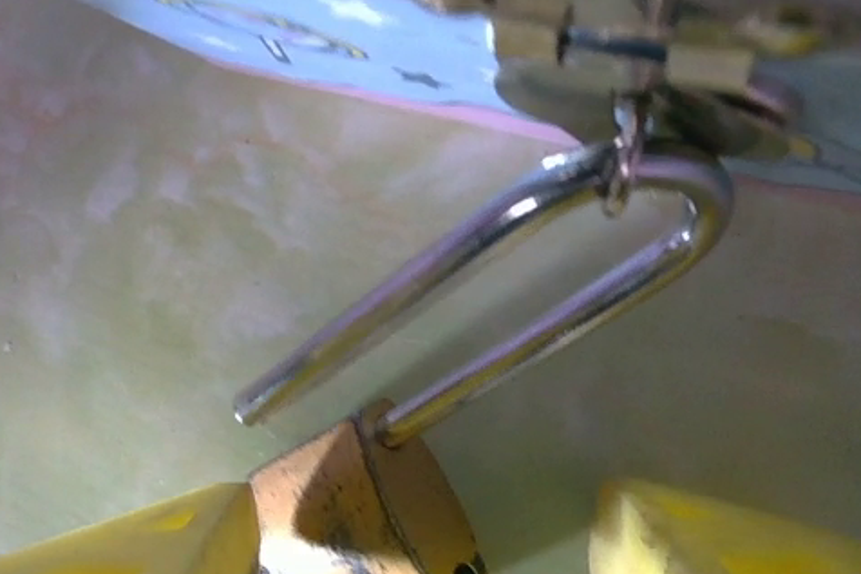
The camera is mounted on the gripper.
Before approaching the small brass padlock located at (371,560), the arm must first move 8 mm left and 6 mm down.
In this image, the depth of the small brass padlock located at (371,560) is roughly 93 mm.
